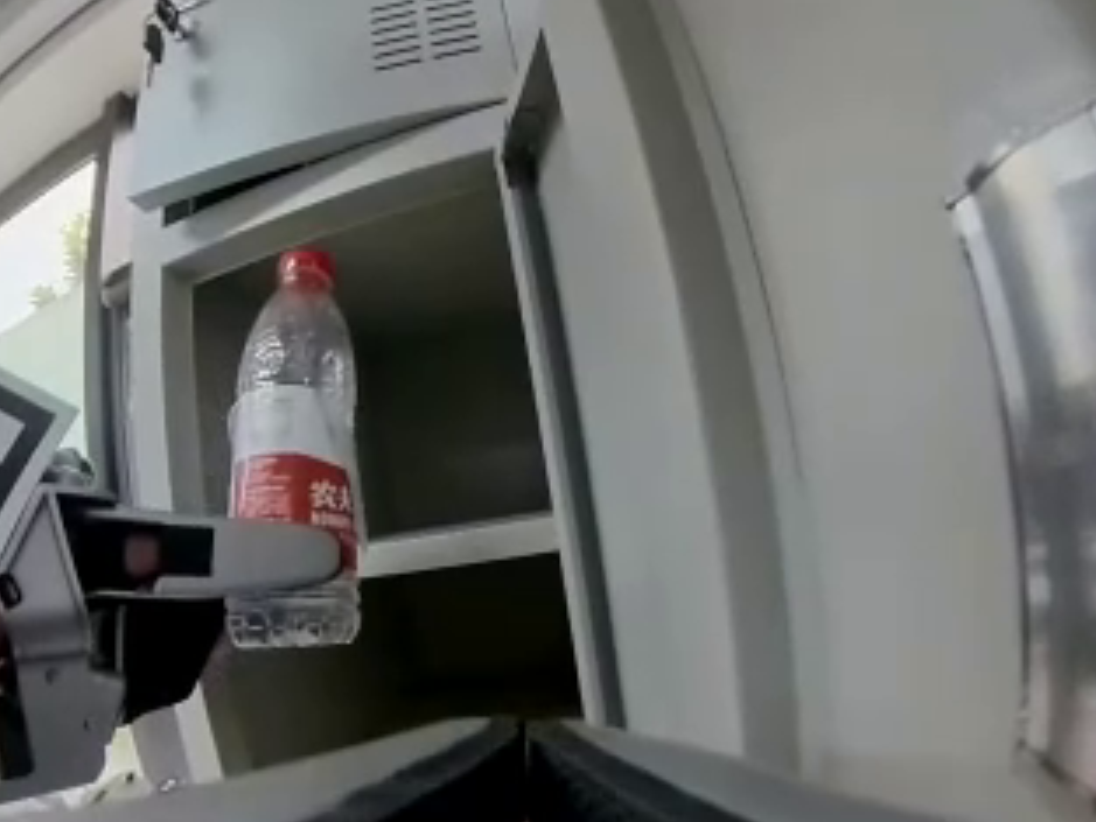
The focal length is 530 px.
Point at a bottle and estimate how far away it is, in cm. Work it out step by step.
Location: (299, 365)
Edges: (232, 449), (355, 449)
Apparent span = 355 - 232 = 123 px
True span ≈ 6.0 cm
Depth = focal length * true span / apparent span = 530 * 6.0 / 123 = 25.9 cm
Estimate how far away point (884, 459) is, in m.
0.09
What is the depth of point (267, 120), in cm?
27.8
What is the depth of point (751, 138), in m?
0.11
